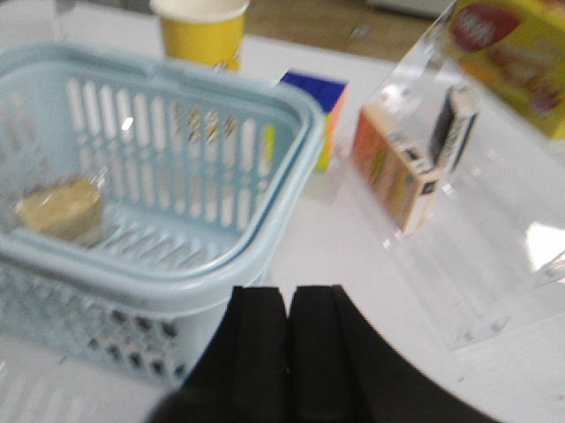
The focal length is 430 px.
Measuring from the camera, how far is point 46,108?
44.2 centimetres

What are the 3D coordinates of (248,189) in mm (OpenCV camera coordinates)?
(-32, -11, 439)

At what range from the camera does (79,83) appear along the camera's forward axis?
0.430 m

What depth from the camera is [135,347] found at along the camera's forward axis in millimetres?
330

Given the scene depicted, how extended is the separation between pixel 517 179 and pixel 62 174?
23.14 inches

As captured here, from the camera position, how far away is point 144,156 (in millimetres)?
461

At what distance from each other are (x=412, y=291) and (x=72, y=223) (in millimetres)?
350

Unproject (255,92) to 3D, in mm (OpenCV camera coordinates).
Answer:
(-21, -95, 380)

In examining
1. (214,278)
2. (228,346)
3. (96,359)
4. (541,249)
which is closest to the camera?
(228,346)

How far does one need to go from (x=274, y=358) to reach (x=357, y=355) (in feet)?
0.052

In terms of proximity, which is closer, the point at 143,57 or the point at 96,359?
the point at 96,359

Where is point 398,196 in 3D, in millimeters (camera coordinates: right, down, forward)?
(138, -5, 506)

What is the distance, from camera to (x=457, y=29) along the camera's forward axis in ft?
1.636

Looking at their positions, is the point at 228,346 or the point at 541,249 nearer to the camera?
the point at 228,346

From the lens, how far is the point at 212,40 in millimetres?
525

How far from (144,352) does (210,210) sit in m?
0.182

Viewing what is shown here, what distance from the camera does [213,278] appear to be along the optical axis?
23.0 centimetres

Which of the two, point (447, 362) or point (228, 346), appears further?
point (447, 362)

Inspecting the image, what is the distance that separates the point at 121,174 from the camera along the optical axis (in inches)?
19.07

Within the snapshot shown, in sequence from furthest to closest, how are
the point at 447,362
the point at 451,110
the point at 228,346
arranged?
the point at 451,110, the point at 447,362, the point at 228,346

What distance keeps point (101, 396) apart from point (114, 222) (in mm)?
199

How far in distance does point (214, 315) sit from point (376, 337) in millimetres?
205

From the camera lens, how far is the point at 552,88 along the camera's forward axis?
399 millimetres
